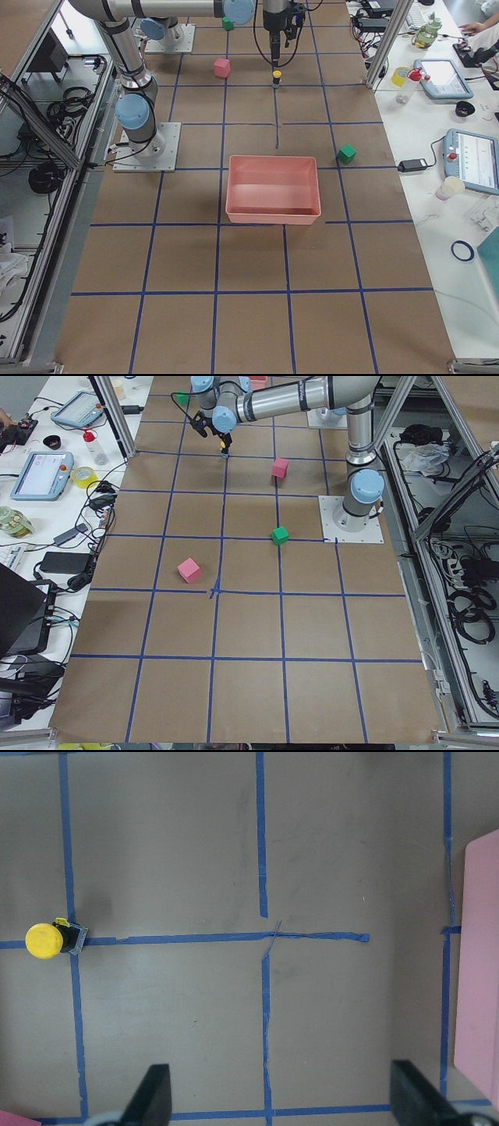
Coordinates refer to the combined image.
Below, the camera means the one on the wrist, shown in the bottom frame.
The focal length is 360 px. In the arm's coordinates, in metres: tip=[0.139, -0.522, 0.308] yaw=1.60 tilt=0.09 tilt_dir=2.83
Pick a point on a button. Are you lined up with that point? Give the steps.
Button: at (47, 941)
Where the gripper would land: (255, 981)
Gap right in the picture ≈ -0.219 m
Gap up in the picture ≈ 0.059 m
Picture right, in the arm's axes = (cos(yaw), sin(yaw)) = (cos(1.60), sin(1.60)) = (-0.029, 1.000)
Picture up, in the arm's axes = (-sin(yaw), cos(yaw)) = (-1.000, -0.029)
Move = gap right · picture right + gap up · picture up = -0.219 · (-0.029, 1.000) + 0.059 · (-1.000, -0.029) = (-0.053, -0.221) m
Goal = tip + move = (0.139, -0.522) + (-0.053, -0.221) = (0.086, -0.743) m
Distance to move = √((-0.053)² + (-0.221)²) = 0.227 m
Lined up (within 0.02 m)? 0.227 ≥ 0.02, so no
